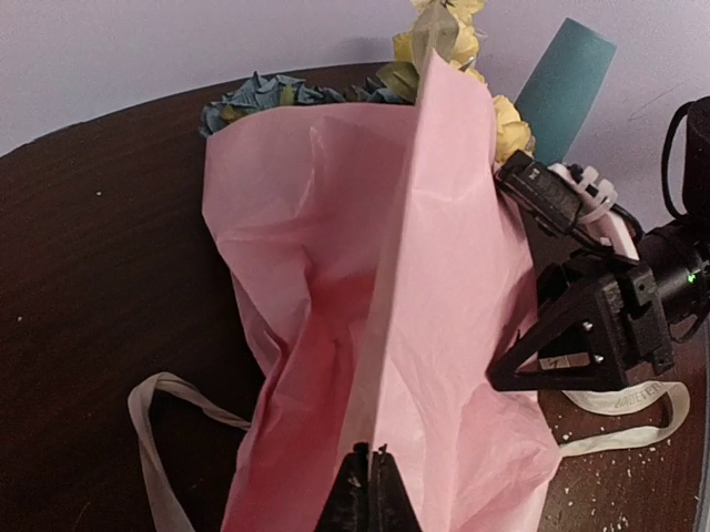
Q1. Can you see whether the point at (579, 297) or the point at (70, 104) is farther from the camera? Reply in plain English.
A1. The point at (70, 104), I'd say.

Q2. Can you see whether the point at (565, 16) or the point at (343, 115) is farther from the camera? Reply in plain English.
A2. The point at (565, 16), I'd say.

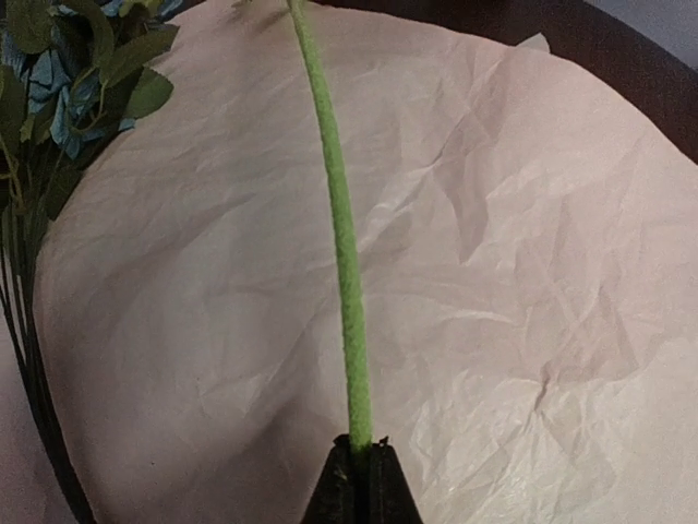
Q3. Can you see whether the point at (320, 298) or the point at (373, 39) is farther from the camera? Reply in plain English.
A3. The point at (373, 39), I'd say.

Q4. Can you see whether the point at (454, 258) or the point at (545, 502) is farther from the camera? Reply in plain English.
A4. The point at (454, 258), I'd say.

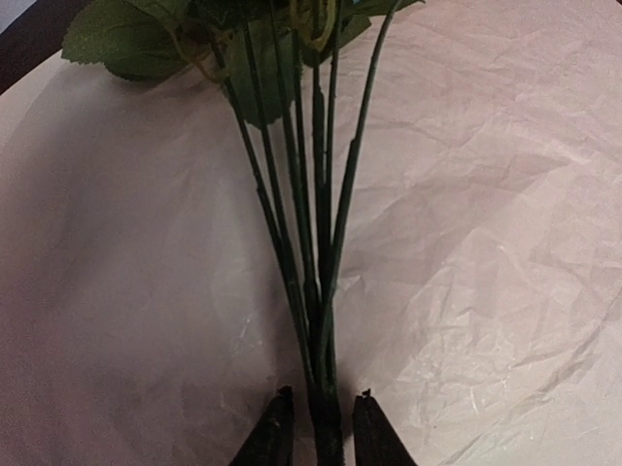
Q5. Can you see whether the point at (443, 74) or the point at (107, 29) is farther from the camera? Reply in plain English.
A5. The point at (443, 74), I'd say.

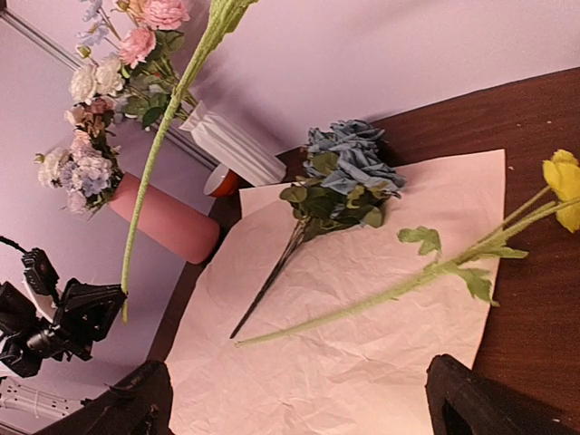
Q6. Can you see whether the point at (89, 288) or the point at (336, 108) is farther from the camera? Reply in plain English.
A6. The point at (336, 108), I'd say.

